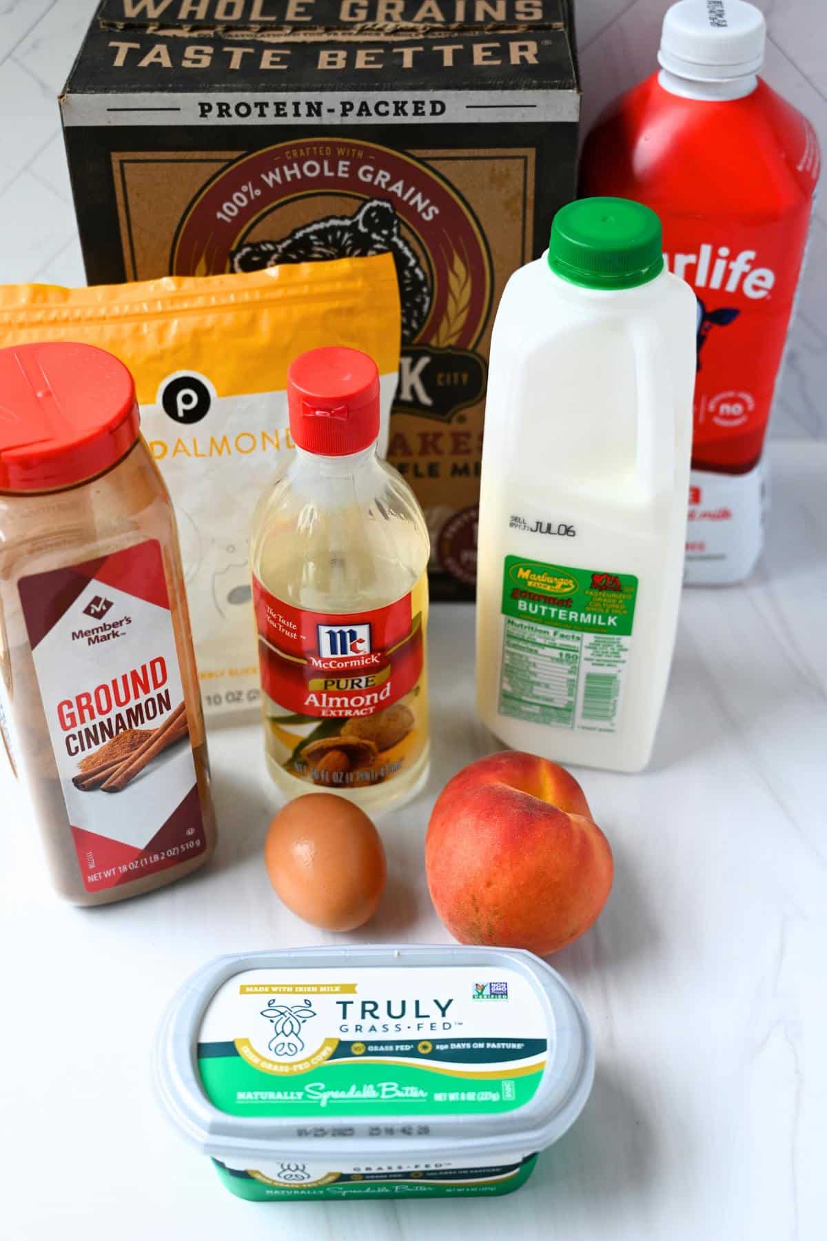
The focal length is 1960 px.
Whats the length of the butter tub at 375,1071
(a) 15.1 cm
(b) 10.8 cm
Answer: (a)
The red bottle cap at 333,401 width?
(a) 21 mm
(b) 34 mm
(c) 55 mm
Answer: (b)
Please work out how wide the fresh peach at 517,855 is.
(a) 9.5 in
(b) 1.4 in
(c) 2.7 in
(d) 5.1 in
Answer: (c)
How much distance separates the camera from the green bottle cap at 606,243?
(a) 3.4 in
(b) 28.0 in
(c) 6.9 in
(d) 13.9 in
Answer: (b)
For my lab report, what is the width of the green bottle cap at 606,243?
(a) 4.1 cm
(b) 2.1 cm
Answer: (a)
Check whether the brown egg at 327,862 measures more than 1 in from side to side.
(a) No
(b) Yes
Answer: (b)
